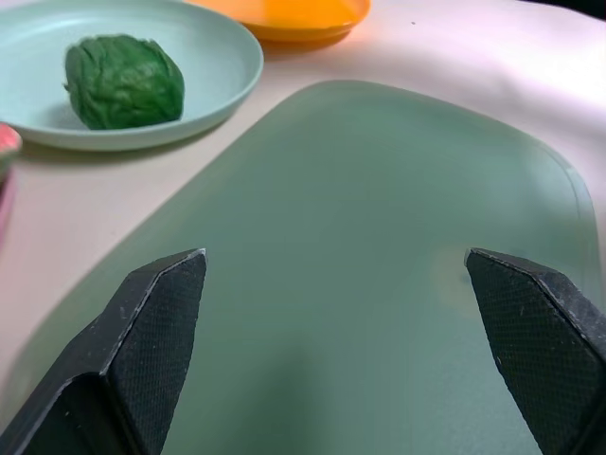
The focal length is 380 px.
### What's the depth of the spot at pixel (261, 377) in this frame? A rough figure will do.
13 cm.

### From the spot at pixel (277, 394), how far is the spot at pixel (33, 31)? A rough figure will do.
31 cm.

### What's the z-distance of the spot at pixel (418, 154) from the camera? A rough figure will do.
24 cm.

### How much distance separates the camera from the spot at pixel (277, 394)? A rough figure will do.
13 cm.

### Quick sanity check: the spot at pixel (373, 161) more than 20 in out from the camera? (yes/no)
No.

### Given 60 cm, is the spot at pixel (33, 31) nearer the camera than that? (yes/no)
Yes.

